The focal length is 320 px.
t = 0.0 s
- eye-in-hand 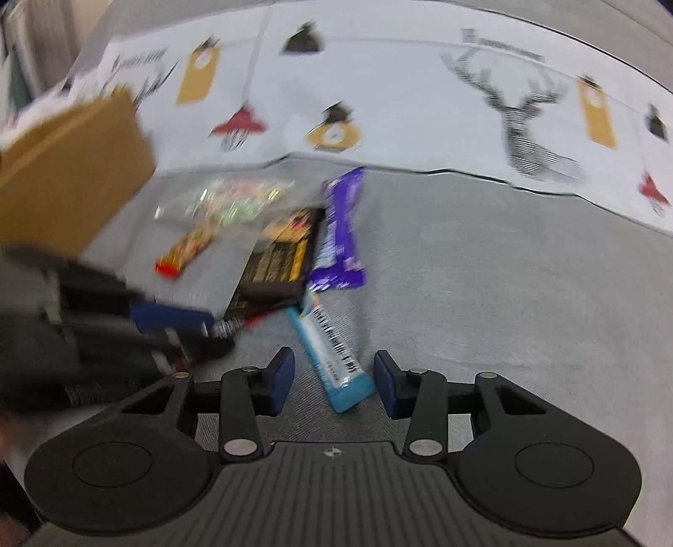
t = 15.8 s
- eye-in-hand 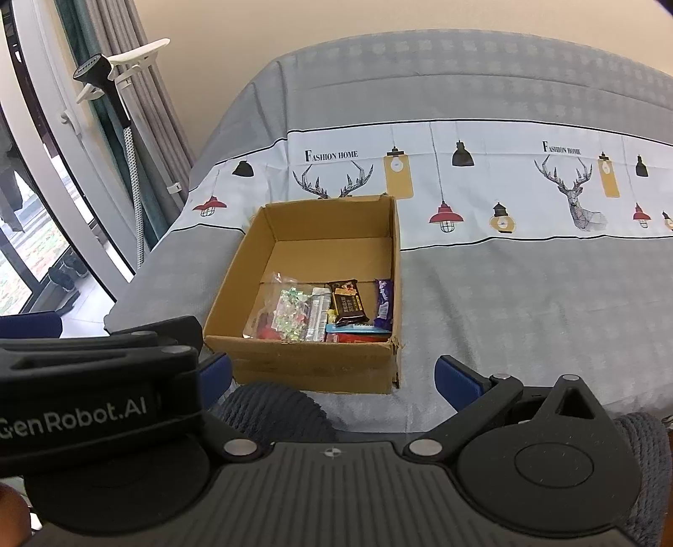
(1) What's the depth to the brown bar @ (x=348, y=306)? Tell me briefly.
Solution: I'd say 527mm.
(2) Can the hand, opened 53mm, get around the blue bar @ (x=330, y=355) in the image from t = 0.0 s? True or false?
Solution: True.
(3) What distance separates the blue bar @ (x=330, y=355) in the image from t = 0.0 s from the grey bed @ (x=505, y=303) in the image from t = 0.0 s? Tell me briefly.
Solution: Somewhere around 123mm.
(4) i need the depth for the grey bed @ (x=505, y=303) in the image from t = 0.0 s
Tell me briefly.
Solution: About 192mm from the camera.
